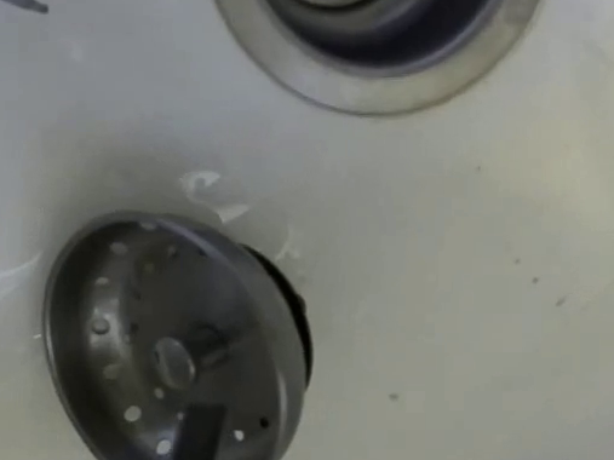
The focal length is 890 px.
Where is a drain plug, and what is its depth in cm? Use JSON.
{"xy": [144, 331], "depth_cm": 24.6}
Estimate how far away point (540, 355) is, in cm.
31.0
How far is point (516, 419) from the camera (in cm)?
31.6
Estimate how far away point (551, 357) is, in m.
0.312
